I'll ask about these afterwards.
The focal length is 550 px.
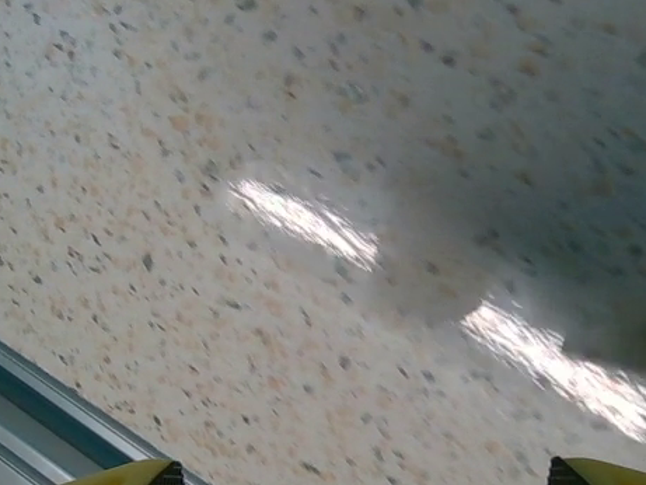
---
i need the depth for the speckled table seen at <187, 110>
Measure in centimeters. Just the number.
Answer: 13.5
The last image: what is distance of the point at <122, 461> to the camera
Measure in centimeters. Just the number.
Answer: 19.2
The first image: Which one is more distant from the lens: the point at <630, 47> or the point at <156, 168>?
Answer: point at <156, 168>
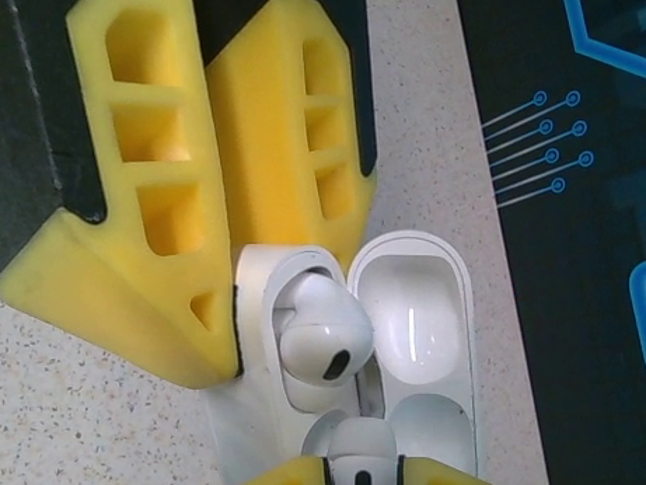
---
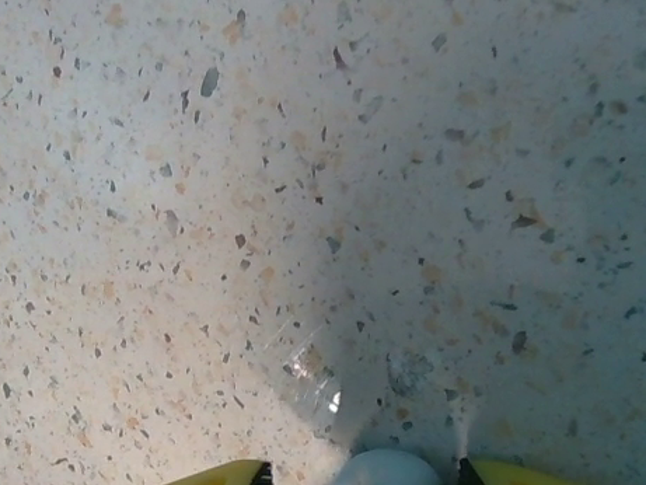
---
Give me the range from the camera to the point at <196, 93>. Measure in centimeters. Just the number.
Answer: 10.6
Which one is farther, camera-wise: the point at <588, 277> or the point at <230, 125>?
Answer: point at <230, 125>
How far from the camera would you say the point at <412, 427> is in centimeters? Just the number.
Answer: 9.3
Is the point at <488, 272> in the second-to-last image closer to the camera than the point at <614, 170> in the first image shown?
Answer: no
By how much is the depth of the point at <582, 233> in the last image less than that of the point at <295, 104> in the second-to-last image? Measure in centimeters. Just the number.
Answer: 2.5
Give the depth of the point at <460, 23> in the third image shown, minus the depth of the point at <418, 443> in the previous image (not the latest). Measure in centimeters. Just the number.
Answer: -2.0
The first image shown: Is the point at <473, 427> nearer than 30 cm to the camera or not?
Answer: yes
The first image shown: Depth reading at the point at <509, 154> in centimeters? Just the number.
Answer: 10.5
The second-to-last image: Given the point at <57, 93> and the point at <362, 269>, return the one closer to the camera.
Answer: point at <57, 93>
